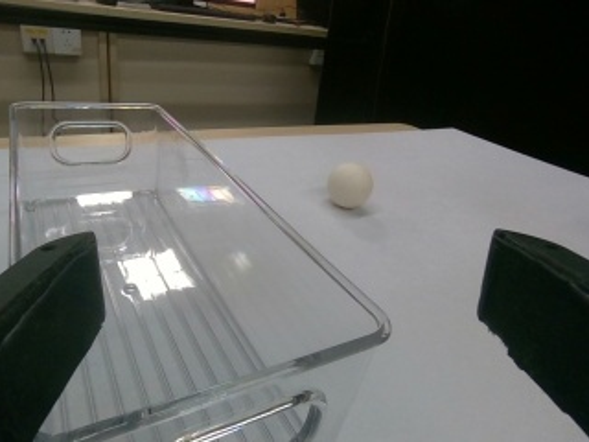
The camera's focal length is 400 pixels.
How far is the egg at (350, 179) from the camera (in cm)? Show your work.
Real span ≈ 4.0 cm
Edge pixels: (350, 162), (350, 209)
Span in pixels = 209 − 162 = 47 px
Distance from the camera = focal length × real span / span in pixels = 400 × 4.0 / 47 = 34.0 cm
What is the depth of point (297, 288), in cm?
16.3
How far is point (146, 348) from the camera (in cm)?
19.5
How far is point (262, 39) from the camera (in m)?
1.452
